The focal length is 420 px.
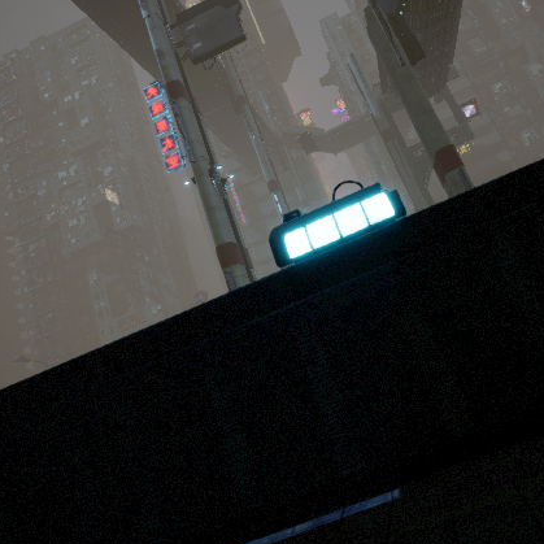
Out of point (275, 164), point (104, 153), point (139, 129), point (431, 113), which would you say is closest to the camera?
point (431, 113)

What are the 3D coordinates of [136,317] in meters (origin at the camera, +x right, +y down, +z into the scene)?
(-20.83, 6.65, 70.59)

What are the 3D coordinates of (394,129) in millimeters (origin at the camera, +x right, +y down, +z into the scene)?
(10544, -12400, 33705)

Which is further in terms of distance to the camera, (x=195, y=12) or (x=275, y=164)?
(x=275, y=164)

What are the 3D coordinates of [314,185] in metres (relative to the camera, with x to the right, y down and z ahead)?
(6.41, -12.95, 59.66)

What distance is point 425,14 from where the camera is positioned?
20.3 meters

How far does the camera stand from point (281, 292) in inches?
157

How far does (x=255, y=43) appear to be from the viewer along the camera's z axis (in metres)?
65.6

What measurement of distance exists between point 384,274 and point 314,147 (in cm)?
4544

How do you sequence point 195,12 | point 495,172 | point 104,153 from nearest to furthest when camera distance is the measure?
point 195,12, point 495,172, point 104,153

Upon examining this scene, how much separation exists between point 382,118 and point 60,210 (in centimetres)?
5918

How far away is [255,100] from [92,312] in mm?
42607

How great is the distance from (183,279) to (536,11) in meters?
70.7

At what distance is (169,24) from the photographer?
23397 mm

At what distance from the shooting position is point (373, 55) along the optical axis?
5987cm

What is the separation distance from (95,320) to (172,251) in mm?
15781

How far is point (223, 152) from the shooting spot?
213 ft

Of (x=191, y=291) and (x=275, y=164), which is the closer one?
(x=275, y=164)

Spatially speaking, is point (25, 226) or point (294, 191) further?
point (25, 226)

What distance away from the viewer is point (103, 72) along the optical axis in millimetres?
77888

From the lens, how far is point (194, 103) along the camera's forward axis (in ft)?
70.3

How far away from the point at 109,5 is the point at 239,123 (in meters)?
20.4

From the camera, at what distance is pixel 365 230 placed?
12.4 ft
